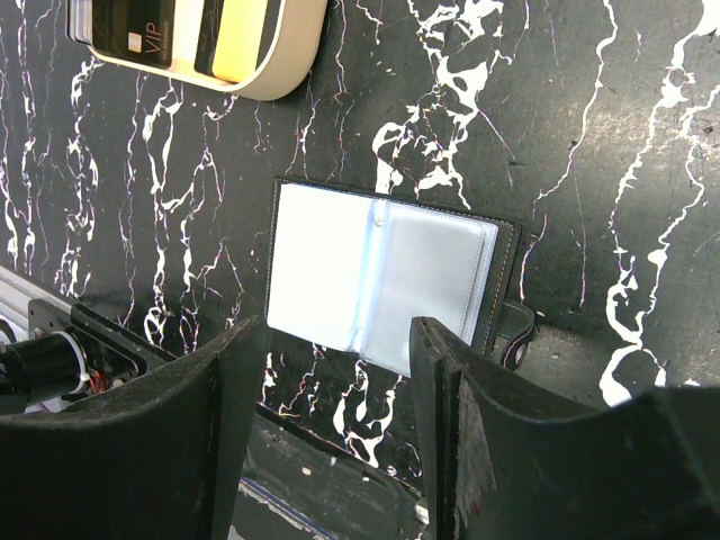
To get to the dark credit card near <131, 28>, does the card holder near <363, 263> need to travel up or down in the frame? up
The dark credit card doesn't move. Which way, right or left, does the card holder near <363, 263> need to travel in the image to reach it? left
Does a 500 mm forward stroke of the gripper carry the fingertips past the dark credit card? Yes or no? Yes
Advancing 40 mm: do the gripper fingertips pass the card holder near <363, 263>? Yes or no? No
